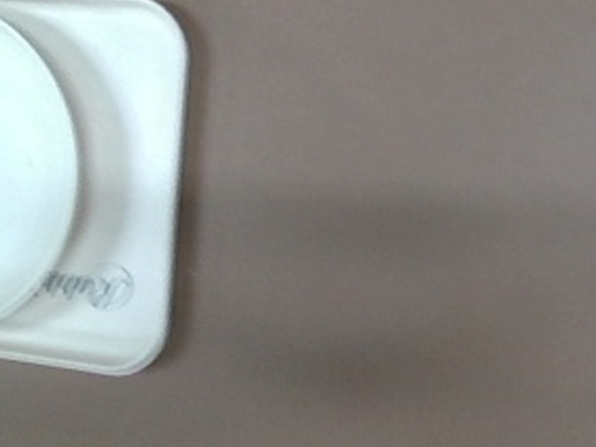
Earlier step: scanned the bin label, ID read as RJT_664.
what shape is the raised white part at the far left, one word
Round
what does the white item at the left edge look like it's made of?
It looks like smooth white plastic.
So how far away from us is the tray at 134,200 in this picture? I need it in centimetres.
50.6
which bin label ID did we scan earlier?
The scanned bin label ID was RJT_664.
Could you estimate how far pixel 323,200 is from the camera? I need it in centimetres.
47.0
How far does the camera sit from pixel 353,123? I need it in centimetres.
46.2
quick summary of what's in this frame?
A white, round-cornered item with a circular part and some faint script lettering sits at the left edge of a plain brownish-grey surface.
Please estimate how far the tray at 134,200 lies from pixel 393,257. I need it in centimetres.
15.9
